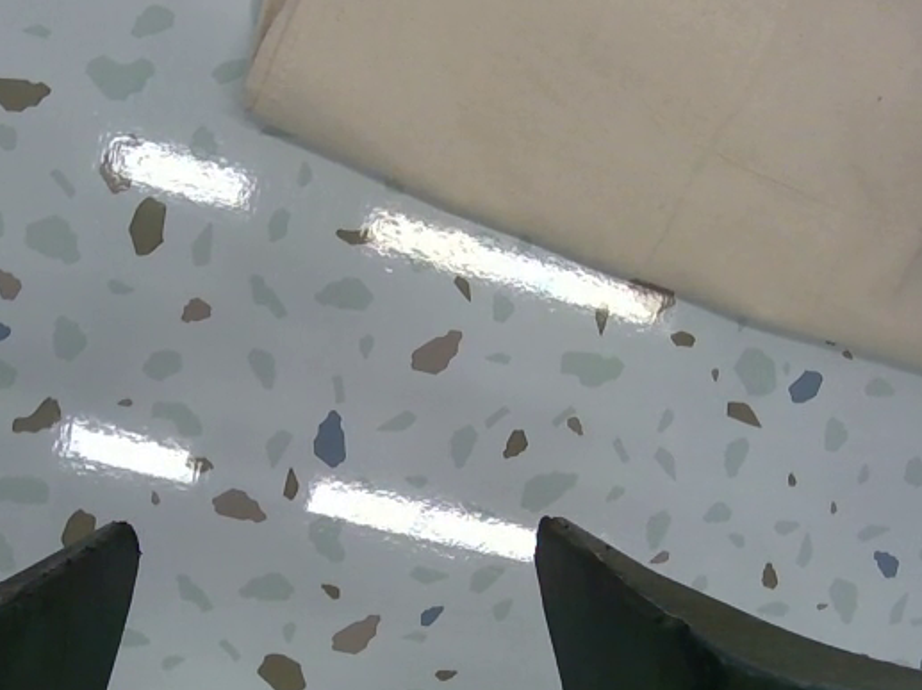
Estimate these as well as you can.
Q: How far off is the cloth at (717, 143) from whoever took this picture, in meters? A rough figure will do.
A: The cloth sits about 0.25 meters away.
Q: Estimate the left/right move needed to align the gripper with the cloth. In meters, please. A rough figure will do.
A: It's 0.13 meters right.
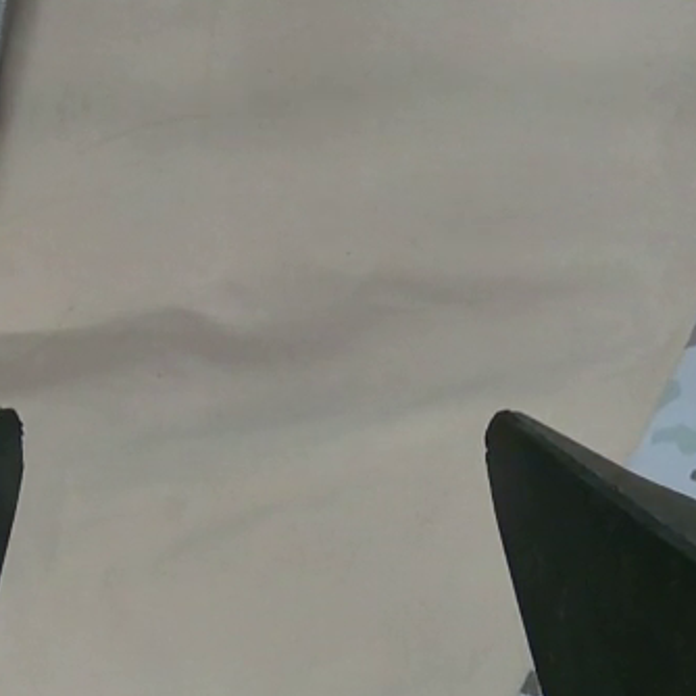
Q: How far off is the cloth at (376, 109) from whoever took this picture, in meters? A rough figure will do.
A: The cloth at (376, 109) sits about 0.23 meters away.
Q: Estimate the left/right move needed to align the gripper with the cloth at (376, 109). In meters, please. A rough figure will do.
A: It's 0.03 meters right.
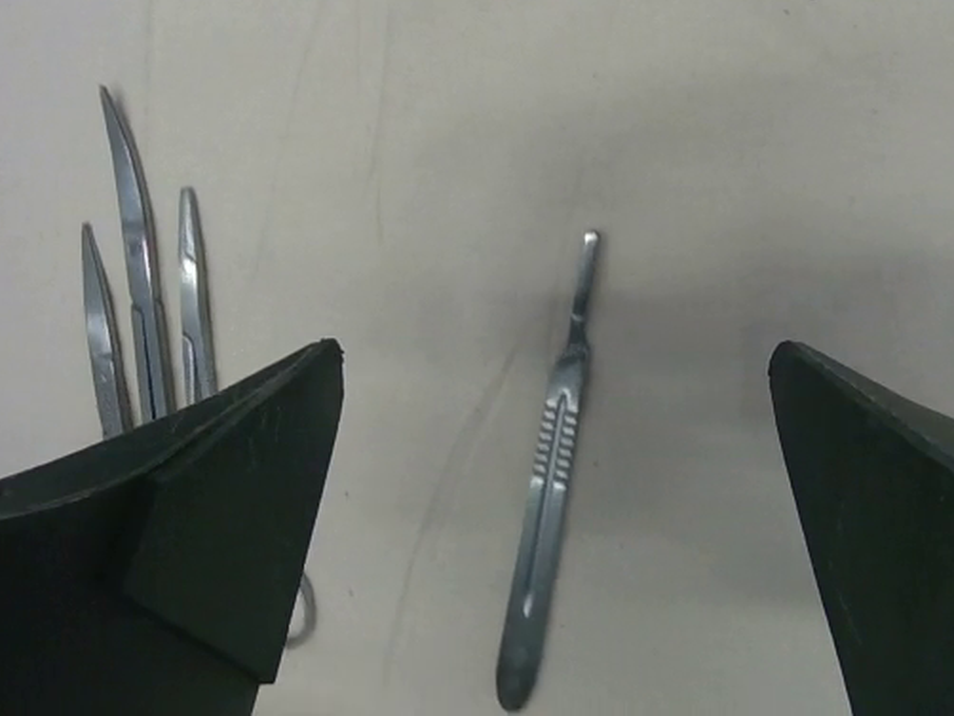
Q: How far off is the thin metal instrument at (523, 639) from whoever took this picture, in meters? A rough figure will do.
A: The thin metal instrument at (523, 639) sits about 0.20 meters away.
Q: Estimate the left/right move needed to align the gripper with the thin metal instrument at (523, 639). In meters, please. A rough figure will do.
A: It's 0.01 meters left.
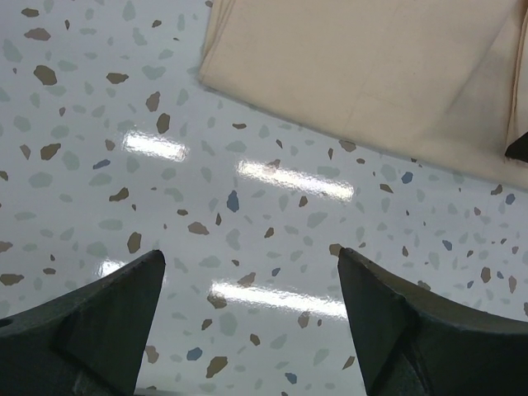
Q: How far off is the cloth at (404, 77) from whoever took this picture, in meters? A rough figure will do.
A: The cloth at (404, 77) sits about 0.34 meters away.
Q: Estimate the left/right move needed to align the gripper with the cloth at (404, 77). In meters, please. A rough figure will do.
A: It's 0.15 meters right.
